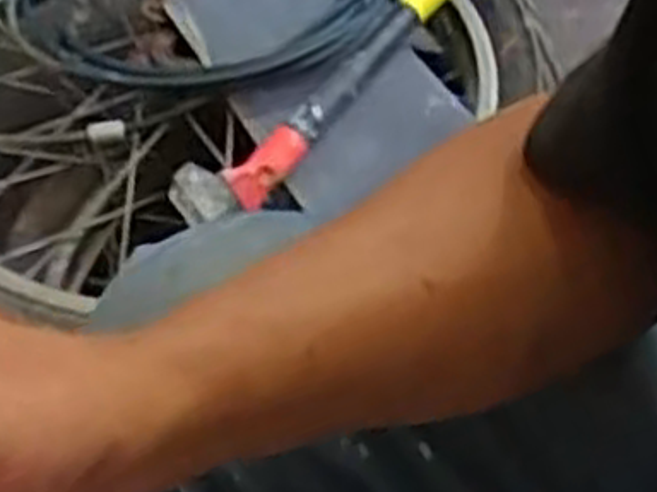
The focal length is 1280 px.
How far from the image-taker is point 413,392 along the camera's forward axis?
407mm

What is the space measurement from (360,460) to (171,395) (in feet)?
0.386

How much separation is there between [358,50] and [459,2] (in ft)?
0.387

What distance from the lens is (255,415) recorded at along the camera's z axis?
37.3 centimetres

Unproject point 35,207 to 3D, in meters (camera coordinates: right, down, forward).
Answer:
(-0.227, -0.030, 0.983)

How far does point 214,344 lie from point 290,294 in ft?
0.112

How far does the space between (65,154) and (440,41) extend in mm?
306

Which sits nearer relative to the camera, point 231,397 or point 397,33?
point 231,397

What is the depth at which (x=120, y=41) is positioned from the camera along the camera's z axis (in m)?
0.970

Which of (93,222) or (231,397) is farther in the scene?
(93,222)

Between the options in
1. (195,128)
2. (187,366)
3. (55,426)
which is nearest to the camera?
(55,426)

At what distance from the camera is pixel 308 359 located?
379mm

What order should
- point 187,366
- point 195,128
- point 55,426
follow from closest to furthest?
point 55,426 → point 187,366 → point 195,128

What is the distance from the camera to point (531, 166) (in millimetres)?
431

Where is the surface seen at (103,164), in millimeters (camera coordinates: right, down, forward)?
(-175, -63, 992)

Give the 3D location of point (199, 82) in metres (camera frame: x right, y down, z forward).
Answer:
(-0.091, -0.115, 0.900)

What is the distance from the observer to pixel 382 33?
918 mm

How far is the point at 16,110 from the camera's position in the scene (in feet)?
3.243

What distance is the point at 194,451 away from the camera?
1.193 ft

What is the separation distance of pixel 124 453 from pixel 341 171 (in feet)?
1.813

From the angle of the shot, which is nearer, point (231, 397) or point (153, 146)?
point (231, 397)

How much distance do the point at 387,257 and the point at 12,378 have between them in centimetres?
13.5

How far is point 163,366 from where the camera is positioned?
35.5cm
